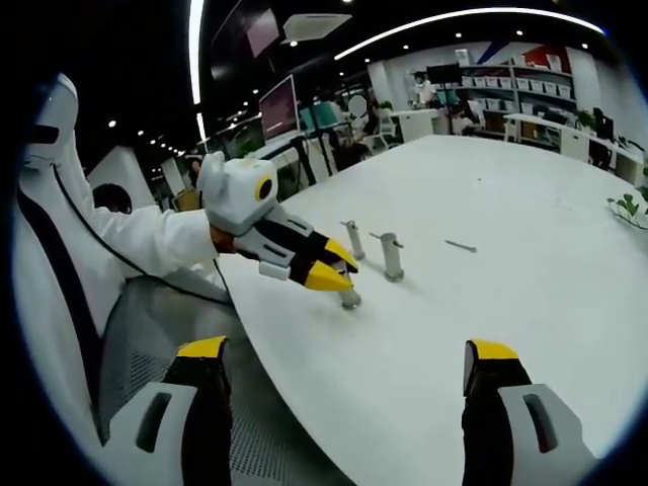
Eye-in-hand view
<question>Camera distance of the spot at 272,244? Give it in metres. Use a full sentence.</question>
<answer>Measured from the camera, the spot at 272,244 is 0.217m away.</answer>
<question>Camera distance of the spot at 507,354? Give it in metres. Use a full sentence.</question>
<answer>Measured from the camera, the spot at 507,354 is 0.094m away.</answer>
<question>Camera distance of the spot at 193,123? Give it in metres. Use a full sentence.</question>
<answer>Measured from the camera, the spot at 193,123 is 3.637m away.</answer>
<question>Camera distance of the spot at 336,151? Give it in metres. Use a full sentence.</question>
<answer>Measured from the camera, the spot at 336,151 is 2.300m away.</answer>
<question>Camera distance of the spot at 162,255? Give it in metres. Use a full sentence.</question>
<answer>Measured from the camera, the spot at 162,255 is 0.208m away.</answer>
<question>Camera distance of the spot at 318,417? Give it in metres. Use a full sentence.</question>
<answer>Measured from the camera, the spot at 318,417 is 0.156m away.</answer>
